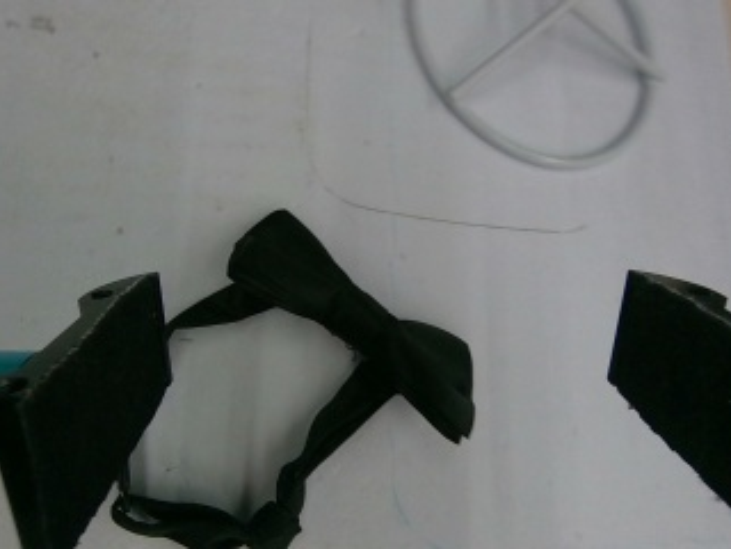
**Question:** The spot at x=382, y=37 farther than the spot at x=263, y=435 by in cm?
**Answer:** Roughly 5.0 centimetres farther from the camera.

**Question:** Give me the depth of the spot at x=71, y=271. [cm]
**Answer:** Estimated at 16.2 centimetres.

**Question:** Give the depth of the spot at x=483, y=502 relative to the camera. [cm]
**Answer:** Approximately 19.1 centimetres.

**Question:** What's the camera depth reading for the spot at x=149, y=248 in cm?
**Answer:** The depth is 17.1 centimetres.

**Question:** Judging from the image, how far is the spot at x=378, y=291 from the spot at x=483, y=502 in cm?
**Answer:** Just about 8.9 centimetres.

